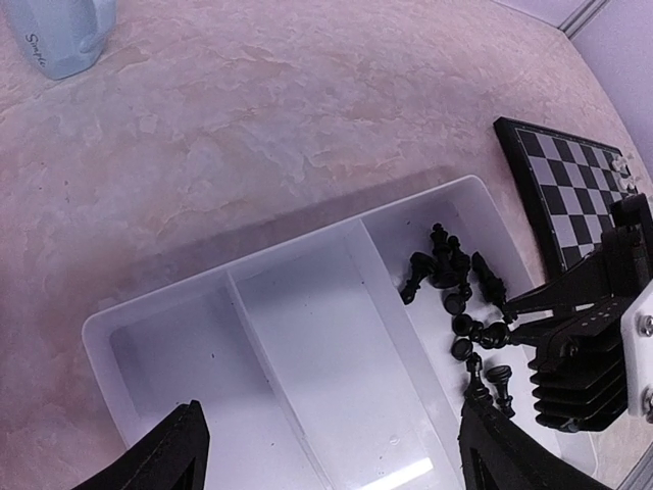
deeper object, the surface at 342,21 vs the surface at 240,330	The surface at 342,21.
3D distance between the surface at 342,21 and the surface at 295,392	34 cm.
camera-nearest of the surface at 624,311 and the surface at 295,392	The surface at 624,311.
measured depth of the surface at 20,204	18 cm.
the surface at 64,473/the surface at 522,417 farther from lens	The surface at 522,417.
estimated 3D distance, the surface at 64,473 to the surface at 624,311	27 cm.
the surface at 20,204 to the surface at 240,330 straight line	17 cm.
